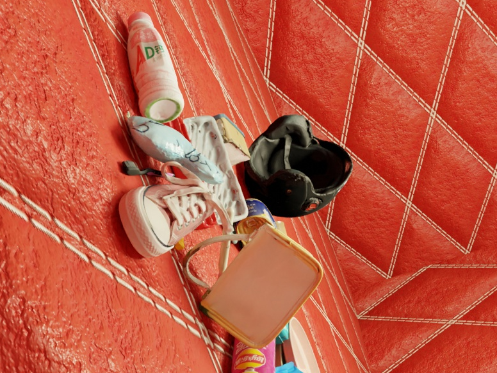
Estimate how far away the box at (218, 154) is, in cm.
101.2
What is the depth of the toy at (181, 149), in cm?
83.8
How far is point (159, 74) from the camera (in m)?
0.891
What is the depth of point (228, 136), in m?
1.138
